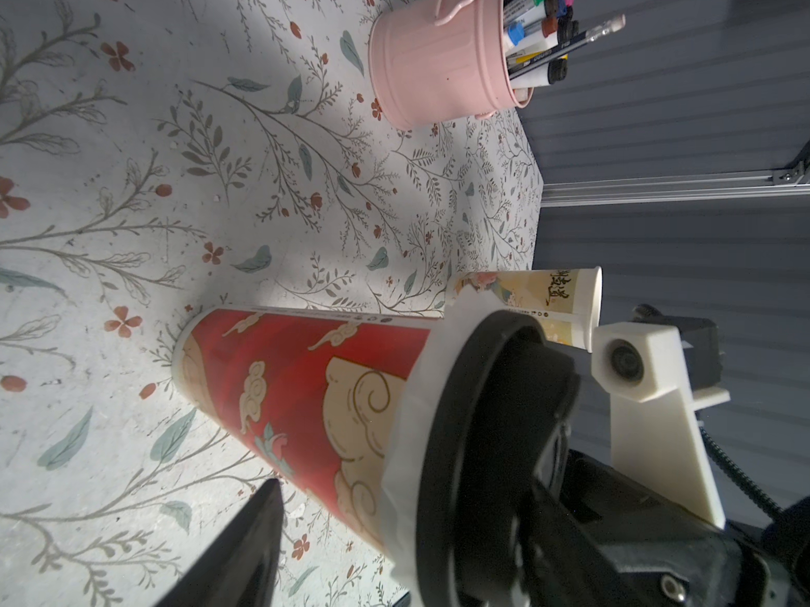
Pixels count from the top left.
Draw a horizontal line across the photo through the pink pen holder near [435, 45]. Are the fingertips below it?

Yes.

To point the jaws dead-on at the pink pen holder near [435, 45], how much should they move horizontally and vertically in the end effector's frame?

Needs 31 millimetres to the right and 126 millimetres up to point at the pink pen holder.

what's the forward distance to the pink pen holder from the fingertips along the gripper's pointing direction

Close to 251 millimetres.

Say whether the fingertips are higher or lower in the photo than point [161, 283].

The fingertips are lower in the photo.

